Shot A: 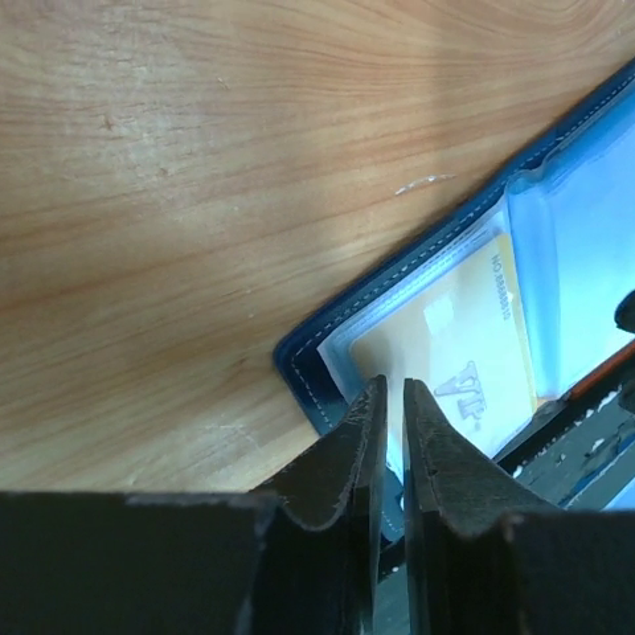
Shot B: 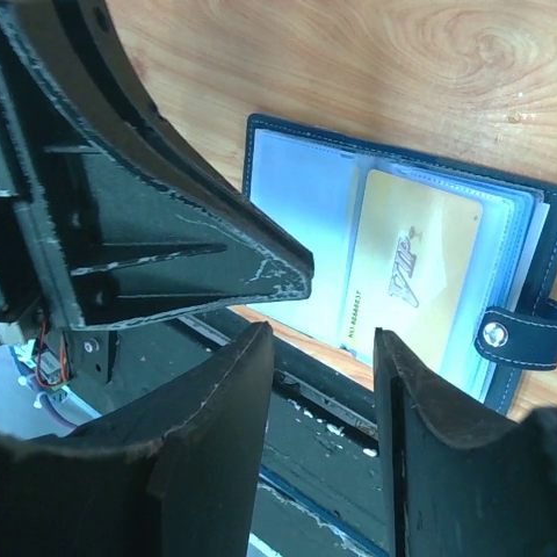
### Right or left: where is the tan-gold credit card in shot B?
right

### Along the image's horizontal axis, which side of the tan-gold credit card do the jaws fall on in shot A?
left

